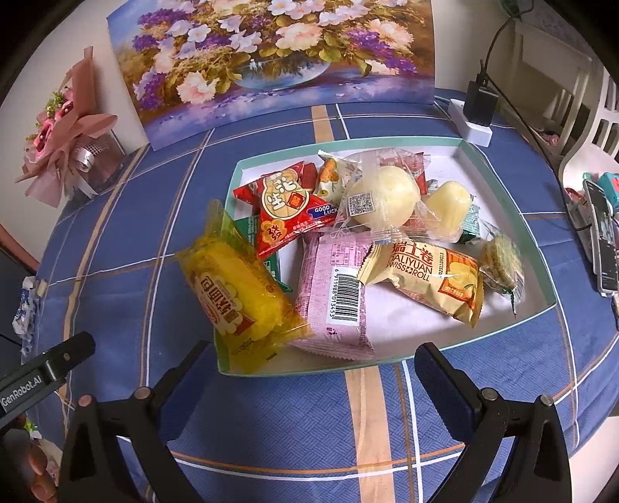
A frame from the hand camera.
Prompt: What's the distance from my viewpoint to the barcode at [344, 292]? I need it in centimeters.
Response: The camera sees the barcode at [344, 292] at a depth of 15.3 cm.

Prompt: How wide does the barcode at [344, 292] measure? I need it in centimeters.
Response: The breadth of the barcode at [344, 292] is about 2.0 cm.

